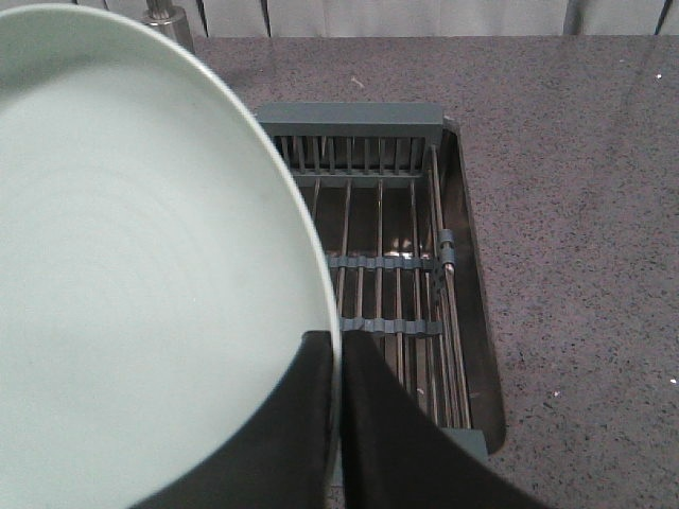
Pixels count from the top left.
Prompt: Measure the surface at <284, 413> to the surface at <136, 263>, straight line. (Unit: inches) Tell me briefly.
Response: Roughly 3.5 inches in a straight line.

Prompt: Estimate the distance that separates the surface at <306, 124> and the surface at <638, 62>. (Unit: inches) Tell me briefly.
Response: Just about 14.5 inches.

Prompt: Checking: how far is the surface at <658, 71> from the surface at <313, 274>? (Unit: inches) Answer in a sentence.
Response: I get 22.9 inches.

